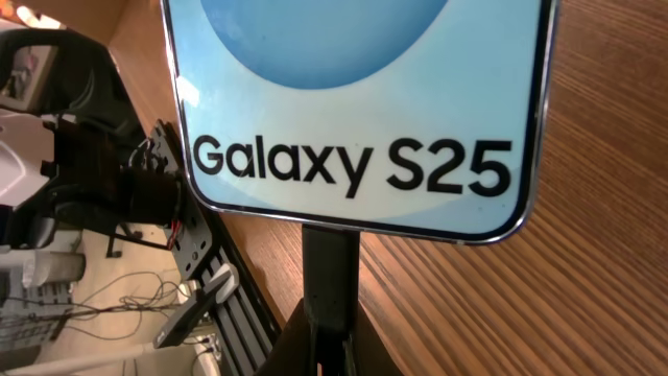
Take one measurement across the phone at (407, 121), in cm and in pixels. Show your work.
Real span ≈ 6.7 cm
Opposite edges: (180, 121), (543, 121)
Span in pixels = 543 - 180 = 363 px
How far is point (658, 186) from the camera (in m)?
0.172
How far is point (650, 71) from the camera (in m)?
0.180
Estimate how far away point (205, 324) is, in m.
0.367
